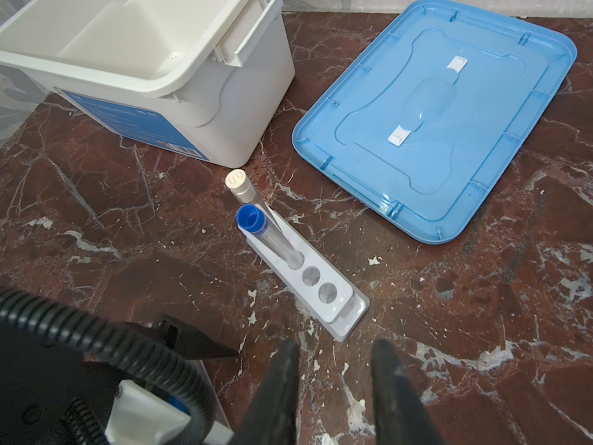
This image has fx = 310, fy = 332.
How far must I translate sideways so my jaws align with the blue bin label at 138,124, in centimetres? About 24.1 cm left.
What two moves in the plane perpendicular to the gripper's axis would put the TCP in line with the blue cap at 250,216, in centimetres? Shift 5.0 cm left and 2.2 cm down.
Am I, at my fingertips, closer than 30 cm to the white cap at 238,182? yes
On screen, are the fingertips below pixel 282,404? No.
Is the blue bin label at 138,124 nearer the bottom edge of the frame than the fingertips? No.
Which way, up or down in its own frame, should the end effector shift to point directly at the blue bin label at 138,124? It's down.
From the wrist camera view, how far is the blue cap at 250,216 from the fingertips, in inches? It measures 4.6 in.
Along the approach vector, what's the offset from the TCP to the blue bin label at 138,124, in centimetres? 32.0 cm ahead.
